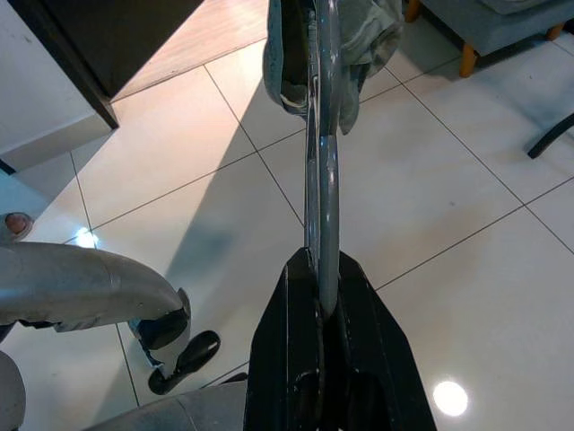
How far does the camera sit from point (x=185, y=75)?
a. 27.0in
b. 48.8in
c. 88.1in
b
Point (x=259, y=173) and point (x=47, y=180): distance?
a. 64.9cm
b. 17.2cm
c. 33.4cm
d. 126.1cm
a
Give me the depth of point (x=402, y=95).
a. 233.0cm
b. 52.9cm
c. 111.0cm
c
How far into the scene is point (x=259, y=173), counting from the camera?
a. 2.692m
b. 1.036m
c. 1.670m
b
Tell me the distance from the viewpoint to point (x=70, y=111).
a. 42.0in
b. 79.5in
a
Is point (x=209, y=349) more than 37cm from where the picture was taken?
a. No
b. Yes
b
